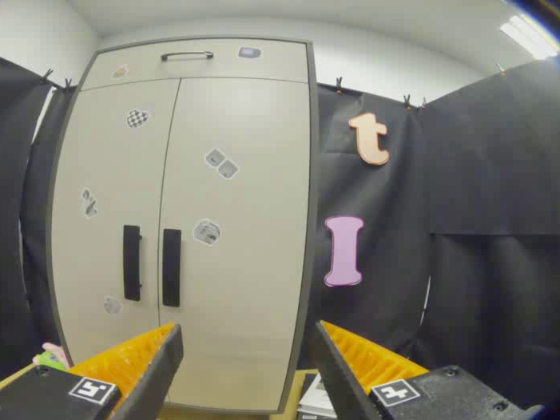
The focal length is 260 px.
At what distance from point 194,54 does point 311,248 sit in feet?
1.676

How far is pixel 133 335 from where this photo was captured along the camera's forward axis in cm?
37.0

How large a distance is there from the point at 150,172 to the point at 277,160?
0.223m

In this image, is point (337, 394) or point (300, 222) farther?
point (300, 222)

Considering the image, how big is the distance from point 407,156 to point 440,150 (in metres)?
0.171

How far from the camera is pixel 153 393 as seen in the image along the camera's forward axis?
72 millimetres

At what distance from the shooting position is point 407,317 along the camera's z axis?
969 millimetres

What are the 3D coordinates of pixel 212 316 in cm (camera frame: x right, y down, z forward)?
(-11.5, 21.2, 39.8)

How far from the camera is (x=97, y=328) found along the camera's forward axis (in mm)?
357

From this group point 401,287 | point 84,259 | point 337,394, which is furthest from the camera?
point 401,287

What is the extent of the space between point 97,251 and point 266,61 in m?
0.541

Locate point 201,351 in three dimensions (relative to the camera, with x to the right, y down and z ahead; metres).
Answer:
(-0.139, 0.300, 0.390)

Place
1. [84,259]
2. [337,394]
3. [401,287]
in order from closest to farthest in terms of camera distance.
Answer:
[337,394] → [84,259] → [401,287]

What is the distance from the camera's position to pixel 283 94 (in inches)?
17.45

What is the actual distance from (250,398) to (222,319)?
0.790 feet

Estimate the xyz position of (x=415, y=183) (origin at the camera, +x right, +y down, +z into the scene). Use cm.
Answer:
(61.6, -14.6, 103.3)

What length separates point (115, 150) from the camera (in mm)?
393

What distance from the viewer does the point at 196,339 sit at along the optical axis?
0.390m

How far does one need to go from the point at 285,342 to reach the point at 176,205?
0.344m

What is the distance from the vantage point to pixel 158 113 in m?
0.410

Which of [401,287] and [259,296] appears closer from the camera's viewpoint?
[259,296]

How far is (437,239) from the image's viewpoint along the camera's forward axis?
0.978m
